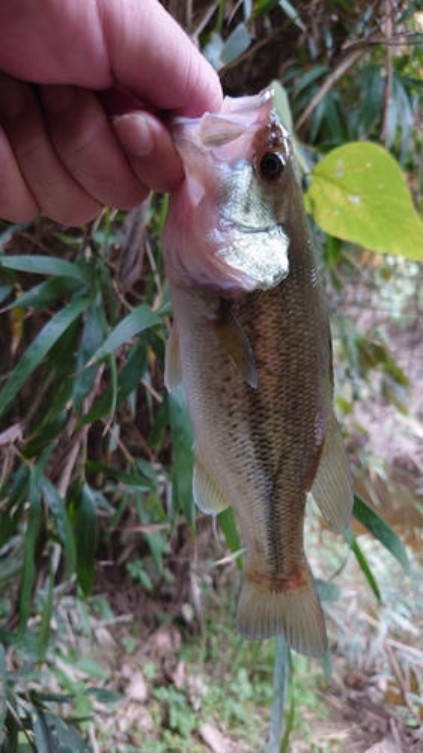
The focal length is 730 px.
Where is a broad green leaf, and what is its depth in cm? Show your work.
Position in the image: (30, 551)
Endpoints: (21, 636), (36, 470)
Span in the image = √((36 − 21)² + (636 − 470)²) = 167 px
Actual span ≈ 9.0 cm
Distance from the camera = focal length × actual span ÷ span in the image = 730 × 9.0 ÷ 167 = 39.3 cm
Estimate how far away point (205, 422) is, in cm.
29.0
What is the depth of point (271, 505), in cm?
30.3
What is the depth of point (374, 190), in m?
0.366
